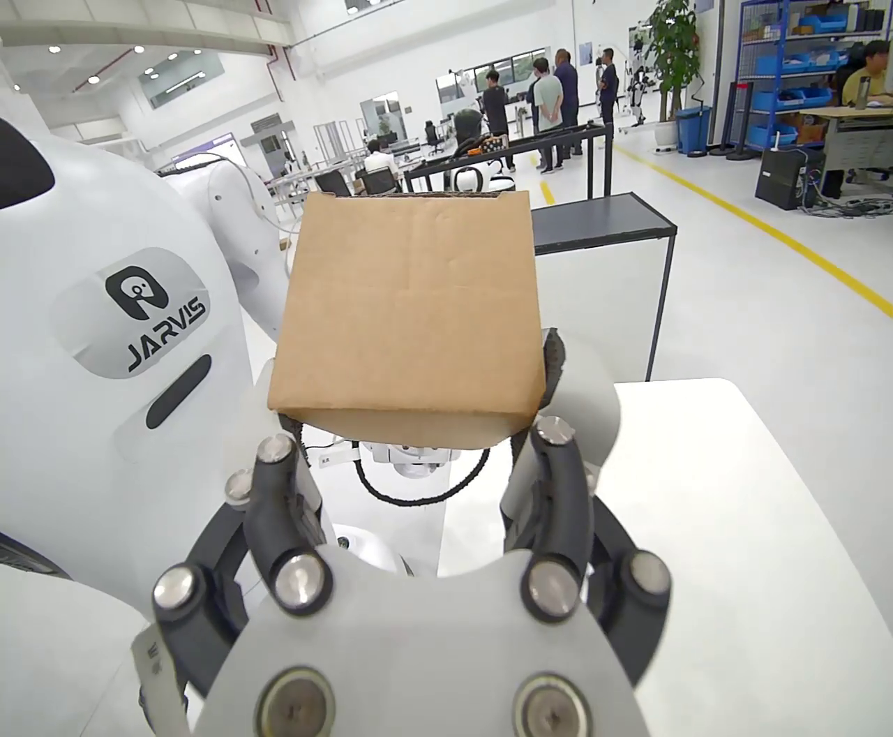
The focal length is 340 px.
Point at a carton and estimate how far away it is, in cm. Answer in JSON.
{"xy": [411, 314], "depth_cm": 10.2}
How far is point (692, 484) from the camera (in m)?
0.55
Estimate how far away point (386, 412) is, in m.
0.10
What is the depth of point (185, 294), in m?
0.24
